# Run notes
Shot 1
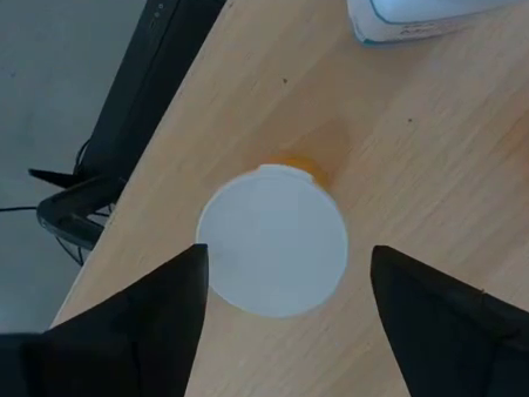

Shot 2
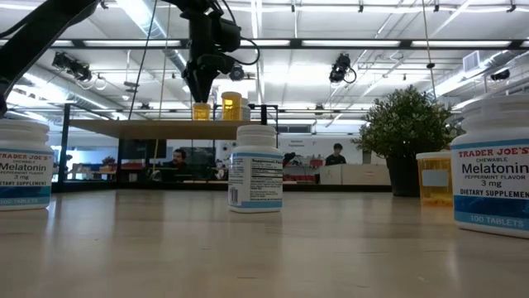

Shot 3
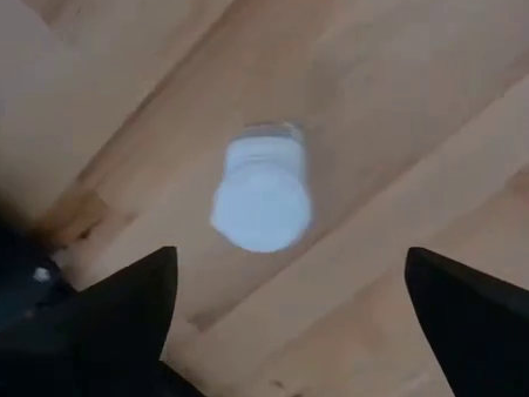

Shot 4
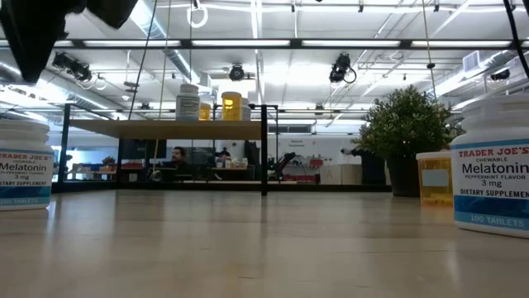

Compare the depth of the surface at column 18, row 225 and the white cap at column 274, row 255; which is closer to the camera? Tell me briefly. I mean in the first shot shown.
the white cap at column 274, row 255

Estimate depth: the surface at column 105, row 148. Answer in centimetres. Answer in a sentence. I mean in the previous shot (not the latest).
It's 23.6 cm away.

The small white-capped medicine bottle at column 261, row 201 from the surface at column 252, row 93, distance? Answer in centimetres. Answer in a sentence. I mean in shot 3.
They're about 9.0 cm apart.

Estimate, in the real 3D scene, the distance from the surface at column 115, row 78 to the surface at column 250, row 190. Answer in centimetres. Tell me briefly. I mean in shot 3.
12.6 cm or so.

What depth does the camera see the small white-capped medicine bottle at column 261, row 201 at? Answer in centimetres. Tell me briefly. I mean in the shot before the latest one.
Roughly 15.3 cm.

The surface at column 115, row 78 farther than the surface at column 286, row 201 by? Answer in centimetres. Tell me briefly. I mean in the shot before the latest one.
Estimated 6.7 cm.

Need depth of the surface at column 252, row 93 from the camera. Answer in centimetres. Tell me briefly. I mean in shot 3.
21.9 cm.

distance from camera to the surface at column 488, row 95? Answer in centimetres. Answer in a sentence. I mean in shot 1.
I'd say 15.0 cm.

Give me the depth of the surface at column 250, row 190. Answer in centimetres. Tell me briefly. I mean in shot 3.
Around 15.2 cm.

